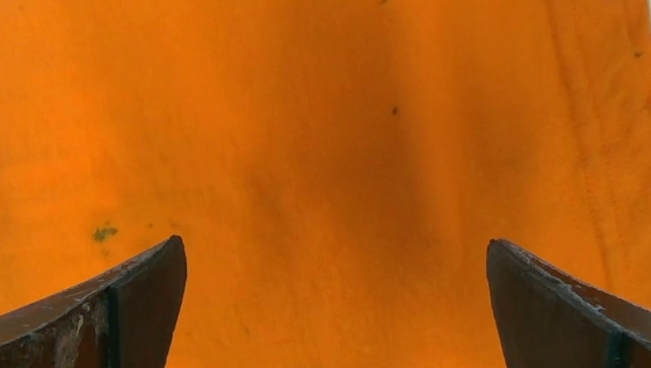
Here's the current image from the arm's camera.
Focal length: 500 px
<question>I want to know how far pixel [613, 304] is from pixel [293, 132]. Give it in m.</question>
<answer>0.122 m</answer>
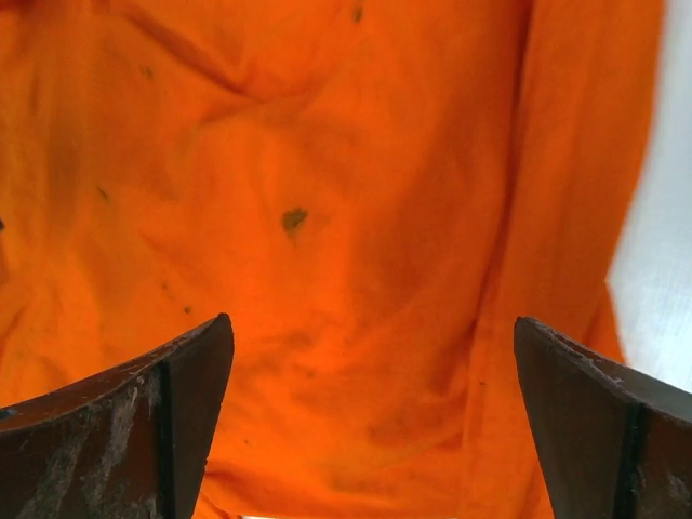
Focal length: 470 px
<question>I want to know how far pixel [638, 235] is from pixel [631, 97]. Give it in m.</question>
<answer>0.056 m</answer>
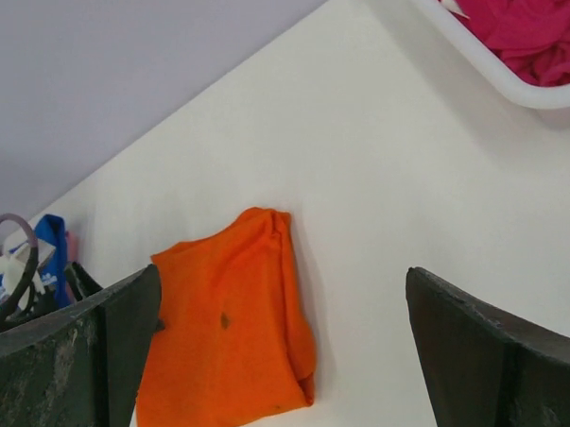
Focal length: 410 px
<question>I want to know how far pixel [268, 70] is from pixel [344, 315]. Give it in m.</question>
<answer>0.359 m</answer>
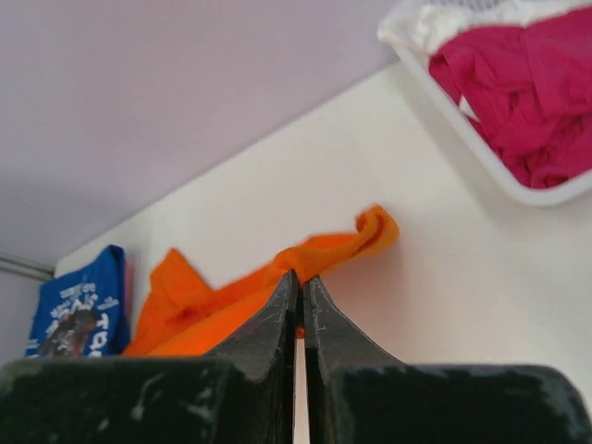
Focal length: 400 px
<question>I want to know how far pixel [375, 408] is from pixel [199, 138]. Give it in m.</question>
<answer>0.716 m</answer>
